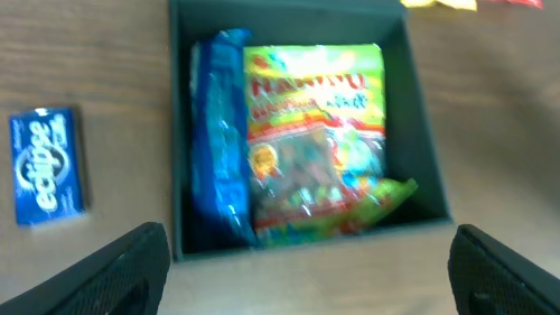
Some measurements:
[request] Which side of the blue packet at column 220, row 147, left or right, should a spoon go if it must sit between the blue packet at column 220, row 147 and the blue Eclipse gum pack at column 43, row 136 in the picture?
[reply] left
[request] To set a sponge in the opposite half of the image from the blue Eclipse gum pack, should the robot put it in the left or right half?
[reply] right
